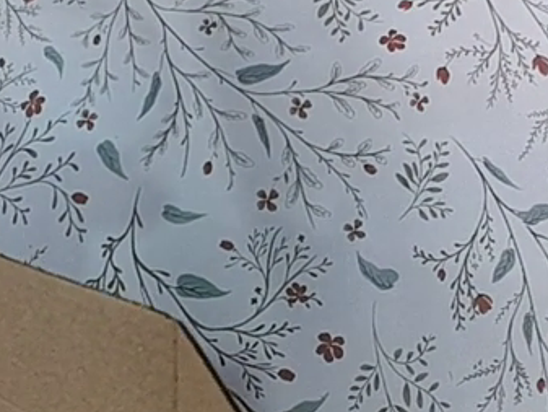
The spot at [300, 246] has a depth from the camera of 32 cm.
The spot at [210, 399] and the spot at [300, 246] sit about 23 cm from each other.
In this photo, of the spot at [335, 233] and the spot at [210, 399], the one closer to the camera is the spot at [210, 399].
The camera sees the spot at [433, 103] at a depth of 34 cm.
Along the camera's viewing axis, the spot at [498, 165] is 33 cm out.
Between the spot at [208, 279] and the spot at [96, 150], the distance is 11 cm.
